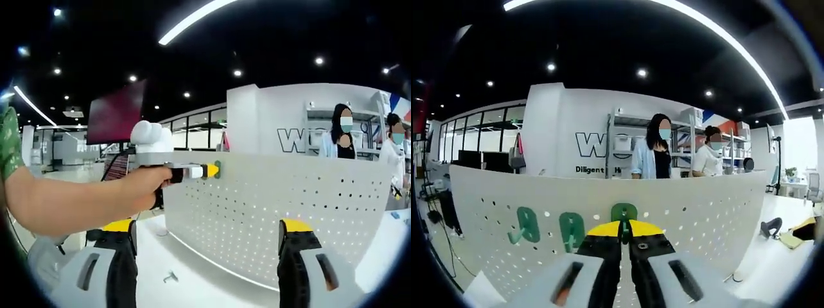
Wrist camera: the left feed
<question>Hey, which is nearer the camera, the surface at (257,120) or the plate seen at (288,198)?</question>
<answer>The plate seen at (288,198).</answer>
<question>So how far is the plate seen at (288,198) from the surface at (266,175)? [metres]</question>
<answer>Around 0.07 meters.</answer>
<question>Estimate depth: the surface at (121,205). [metres]</question>
<answer>Around 0.16 meters.</answer>
<question>I'd like the distance from the camera to the surface at (171,116). [metres]</question>
<answer>Around 5.11 meters.</answer>
